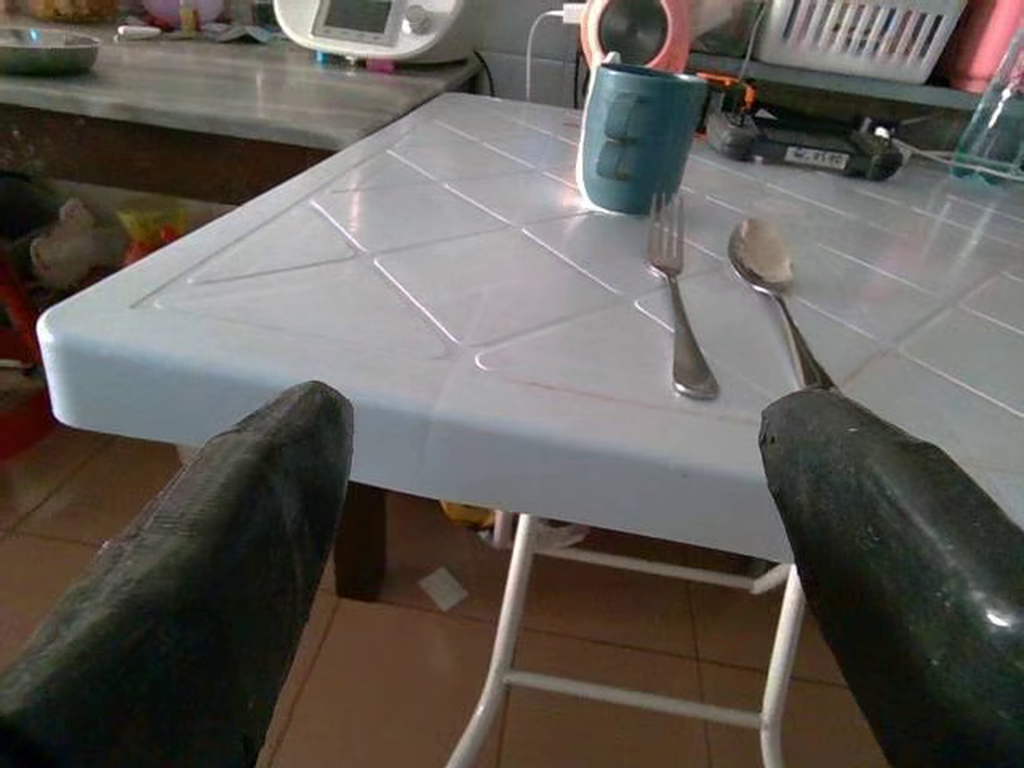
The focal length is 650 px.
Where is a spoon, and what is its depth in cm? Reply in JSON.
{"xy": [759, 255], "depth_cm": 38.6}
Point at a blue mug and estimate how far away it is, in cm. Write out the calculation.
Location: (642, 116)
Endpoints: (584, 129), (688, 150)
Size in pixels = sqrt((688 - 584)^2 + (150 - 129)^2) = 106 px
Actual size: about 7.2 cm
Depth = focal length * actual size / size in pixels = 650 * 7.2 / 106 = 44.2 cm
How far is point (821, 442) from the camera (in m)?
0.09
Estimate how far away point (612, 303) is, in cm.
33.5
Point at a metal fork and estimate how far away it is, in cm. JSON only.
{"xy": [692, 375], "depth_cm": 27.8}
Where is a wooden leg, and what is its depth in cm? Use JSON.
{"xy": [360, 544], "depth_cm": 94.3}
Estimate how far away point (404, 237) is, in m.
0.38
